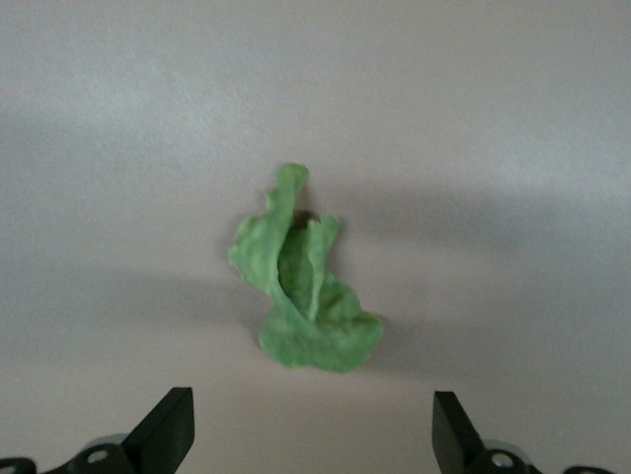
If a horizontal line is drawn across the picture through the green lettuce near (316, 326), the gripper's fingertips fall below it.
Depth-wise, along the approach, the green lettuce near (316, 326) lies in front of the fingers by 61mm.
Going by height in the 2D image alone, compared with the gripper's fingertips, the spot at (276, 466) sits lower.
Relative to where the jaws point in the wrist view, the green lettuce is 19mm up.
